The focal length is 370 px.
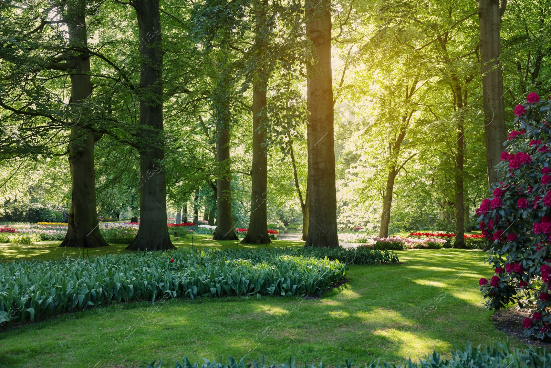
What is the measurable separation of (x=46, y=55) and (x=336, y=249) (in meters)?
9.99

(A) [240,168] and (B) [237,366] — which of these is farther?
(A) [240,168]

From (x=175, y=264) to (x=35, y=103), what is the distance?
5.29m

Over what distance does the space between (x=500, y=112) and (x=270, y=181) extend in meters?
12.3

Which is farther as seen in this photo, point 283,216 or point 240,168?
point 283,216

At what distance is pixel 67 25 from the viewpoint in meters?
13.0

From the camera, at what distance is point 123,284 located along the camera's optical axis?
18.9ft

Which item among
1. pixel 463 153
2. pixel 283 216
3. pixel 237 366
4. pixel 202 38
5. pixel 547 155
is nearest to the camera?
pixel 237 366

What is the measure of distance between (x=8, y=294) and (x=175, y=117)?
1297 centimetres

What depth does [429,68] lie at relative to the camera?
45.0 feet

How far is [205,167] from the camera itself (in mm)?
16797

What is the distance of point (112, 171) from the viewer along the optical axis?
17.4 meters

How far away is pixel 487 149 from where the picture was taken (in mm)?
10547

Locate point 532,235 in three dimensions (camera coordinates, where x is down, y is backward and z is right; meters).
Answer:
(0.58, -4.23, 2.94)

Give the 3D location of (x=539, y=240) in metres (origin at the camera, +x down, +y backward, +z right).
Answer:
(0.59, -3.88, 2.78)

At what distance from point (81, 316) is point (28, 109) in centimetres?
746

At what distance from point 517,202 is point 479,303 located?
244 centimetres

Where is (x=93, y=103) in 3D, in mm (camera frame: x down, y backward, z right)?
(-2146, -9891, -4877)

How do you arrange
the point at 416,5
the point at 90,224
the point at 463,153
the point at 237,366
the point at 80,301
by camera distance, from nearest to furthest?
the point at 237,366 → the point at 80,301 → the point at 416,5 → the point at 90,224 → the point at 463,153

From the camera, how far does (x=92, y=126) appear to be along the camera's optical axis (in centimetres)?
1048

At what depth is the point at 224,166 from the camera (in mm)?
16531

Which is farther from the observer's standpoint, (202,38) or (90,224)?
(90,224)

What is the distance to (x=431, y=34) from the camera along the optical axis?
1394 centimetres
